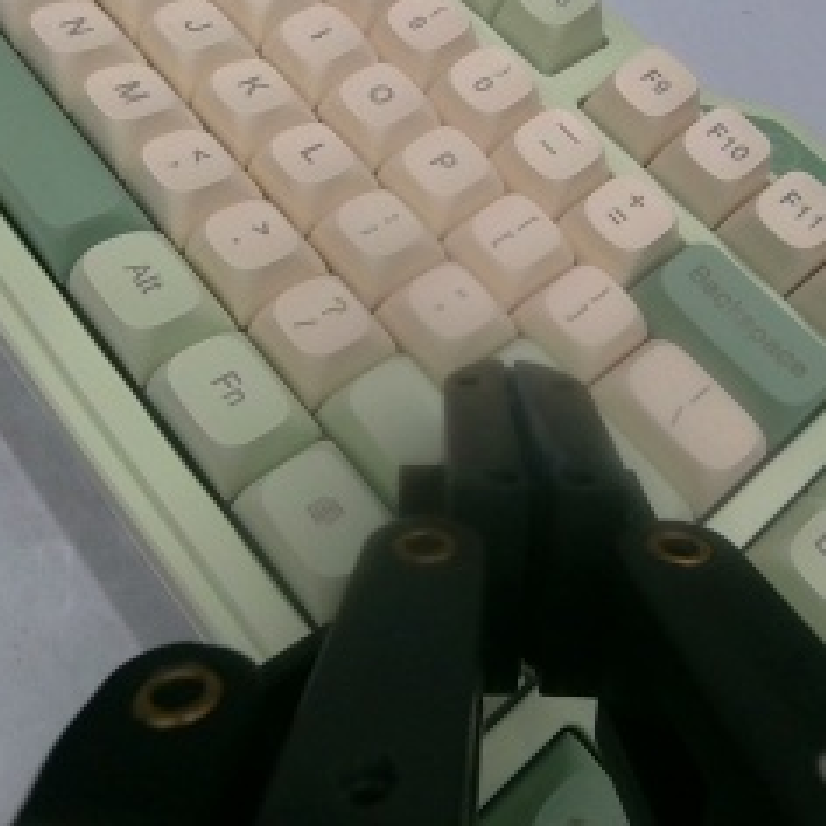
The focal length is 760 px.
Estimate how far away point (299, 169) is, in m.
0.132
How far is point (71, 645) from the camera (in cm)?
11.8
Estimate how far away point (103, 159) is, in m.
0.134
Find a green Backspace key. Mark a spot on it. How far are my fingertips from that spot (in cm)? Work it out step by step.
Where the fingertips would meet: at (506, 450), depth: about 11.2 cm
Green Backspace key: at (740, 344), depth: about 12.7 cm
Ahead = object depth - fingertip depth = 12.7 - 11.2 = 1.5 cm
Right of the fingertips: about 4.0 cm
Down from the fingertips: about -1.7 cm
Distance = sqrt(ahead^2 + right^2 + down^2) = sqrt(1.5^2 + 4.0^2 + (-1.7)^2) = 4.6 cm
